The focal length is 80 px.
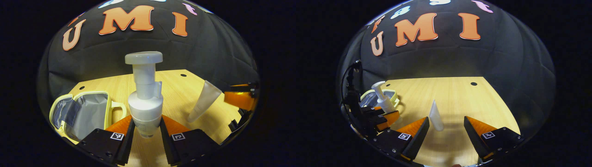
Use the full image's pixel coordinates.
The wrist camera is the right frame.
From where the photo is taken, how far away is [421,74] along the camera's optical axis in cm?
66.2

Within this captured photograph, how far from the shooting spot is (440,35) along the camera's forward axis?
411 mm

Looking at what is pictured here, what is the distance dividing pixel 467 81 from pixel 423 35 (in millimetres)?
527

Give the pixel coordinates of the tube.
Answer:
(435, 116)

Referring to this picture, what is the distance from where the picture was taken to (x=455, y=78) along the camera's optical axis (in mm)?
624

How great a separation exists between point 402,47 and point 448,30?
39.0 cm

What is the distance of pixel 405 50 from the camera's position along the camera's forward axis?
1.607ft

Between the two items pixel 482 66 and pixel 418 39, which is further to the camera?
pixel 482 66

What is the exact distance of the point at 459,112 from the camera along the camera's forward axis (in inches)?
12.82

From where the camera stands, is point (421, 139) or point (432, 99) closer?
point (421, 139)

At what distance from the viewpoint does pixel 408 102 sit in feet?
1.356

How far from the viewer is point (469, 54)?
1.656 feet

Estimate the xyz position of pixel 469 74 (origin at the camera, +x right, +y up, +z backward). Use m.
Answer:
(0.228, 0.116, -0.628)

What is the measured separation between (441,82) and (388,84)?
0.598 metres

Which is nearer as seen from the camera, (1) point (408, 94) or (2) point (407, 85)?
(1) point (408, 94)

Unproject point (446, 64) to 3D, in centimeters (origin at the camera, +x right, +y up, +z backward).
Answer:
(1.7, 19.1, -58.3)

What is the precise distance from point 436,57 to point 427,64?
11.1 centimetres

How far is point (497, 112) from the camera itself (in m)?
0.273
